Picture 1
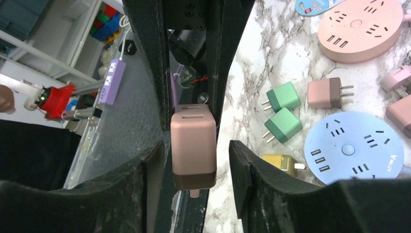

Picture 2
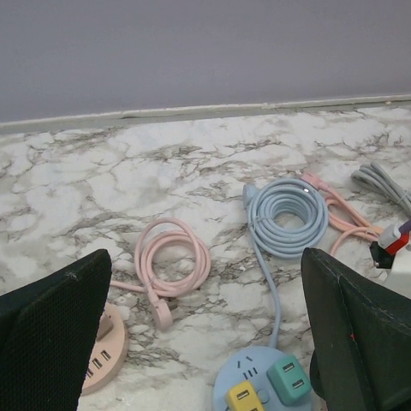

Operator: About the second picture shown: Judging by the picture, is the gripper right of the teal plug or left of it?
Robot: left
